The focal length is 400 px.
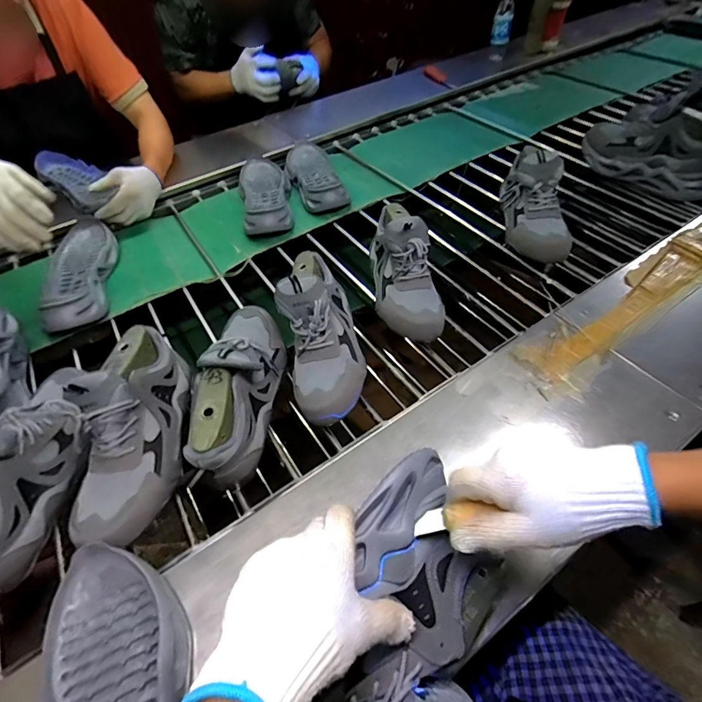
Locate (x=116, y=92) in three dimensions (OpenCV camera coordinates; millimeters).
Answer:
(-587, -649, 993)

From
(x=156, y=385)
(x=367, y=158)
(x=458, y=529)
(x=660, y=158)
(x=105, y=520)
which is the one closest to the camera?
(x=458, y=529)

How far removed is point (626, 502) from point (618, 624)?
980mm

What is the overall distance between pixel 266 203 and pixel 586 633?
941 mm

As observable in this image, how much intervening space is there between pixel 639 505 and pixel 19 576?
639 mm

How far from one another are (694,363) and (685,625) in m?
0.796

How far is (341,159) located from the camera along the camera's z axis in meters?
1.094

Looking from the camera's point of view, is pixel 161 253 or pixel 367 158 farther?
pixel 367 158

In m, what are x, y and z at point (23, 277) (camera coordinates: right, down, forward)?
(-0.659, -0.147, 0.797)

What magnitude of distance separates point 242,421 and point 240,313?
8.02 inches

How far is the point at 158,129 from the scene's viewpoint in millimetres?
993

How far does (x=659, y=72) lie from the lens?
1.437 meters

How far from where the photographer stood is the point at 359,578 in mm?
324

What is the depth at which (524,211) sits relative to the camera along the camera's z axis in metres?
0.761

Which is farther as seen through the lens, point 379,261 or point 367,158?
point 367,158

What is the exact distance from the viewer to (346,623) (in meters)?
0.267

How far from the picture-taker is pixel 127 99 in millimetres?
1004

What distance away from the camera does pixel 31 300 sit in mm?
732

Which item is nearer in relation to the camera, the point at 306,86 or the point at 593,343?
the point at 593,343

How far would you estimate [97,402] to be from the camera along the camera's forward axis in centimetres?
46.3

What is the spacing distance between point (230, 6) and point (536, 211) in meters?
1.185

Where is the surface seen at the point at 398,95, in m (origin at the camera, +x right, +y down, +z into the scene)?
(0.162, -0.868, 1.344)

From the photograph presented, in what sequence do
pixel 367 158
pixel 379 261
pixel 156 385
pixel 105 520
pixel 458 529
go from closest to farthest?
pixel 458 529
pixel 105 520
pixel 156 385
pixel 379 261
pixel 367 158
